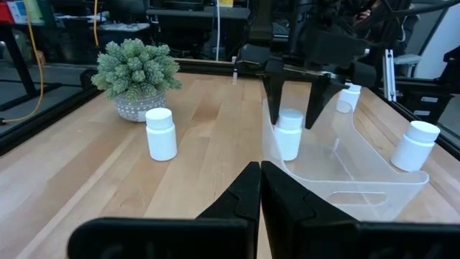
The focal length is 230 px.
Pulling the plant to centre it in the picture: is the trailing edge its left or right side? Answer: left
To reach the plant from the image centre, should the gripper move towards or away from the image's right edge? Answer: away from
